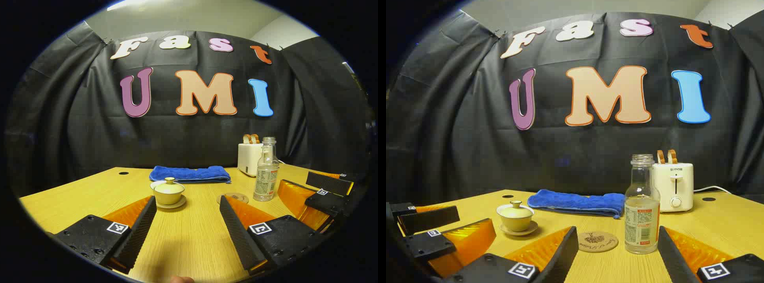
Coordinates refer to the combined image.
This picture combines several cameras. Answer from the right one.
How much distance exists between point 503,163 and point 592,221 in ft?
2.006

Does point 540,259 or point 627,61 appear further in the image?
point 627,61

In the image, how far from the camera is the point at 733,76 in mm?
511

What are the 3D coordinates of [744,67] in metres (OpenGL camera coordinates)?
(0.889, 0.548, -0.471)

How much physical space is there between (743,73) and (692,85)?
389mm

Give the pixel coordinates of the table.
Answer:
[755, 232]

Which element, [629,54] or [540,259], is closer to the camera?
[540,259]

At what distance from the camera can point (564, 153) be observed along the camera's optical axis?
769 mm

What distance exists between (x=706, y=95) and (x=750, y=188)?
0.590 m

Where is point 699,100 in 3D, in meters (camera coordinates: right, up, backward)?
(0.548, 0.239, -0.579)

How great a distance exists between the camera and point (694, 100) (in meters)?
0.588

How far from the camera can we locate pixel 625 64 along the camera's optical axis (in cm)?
71.4

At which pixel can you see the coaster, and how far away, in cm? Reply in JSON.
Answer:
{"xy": [597, 241], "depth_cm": 28.6}

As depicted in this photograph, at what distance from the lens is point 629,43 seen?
28.92 inches

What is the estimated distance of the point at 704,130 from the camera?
55.8 centimetres

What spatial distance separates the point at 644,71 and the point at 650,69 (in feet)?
0.120

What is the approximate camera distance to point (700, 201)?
0.442 meters

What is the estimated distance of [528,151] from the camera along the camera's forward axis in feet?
2.708

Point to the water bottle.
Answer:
(642, 206)
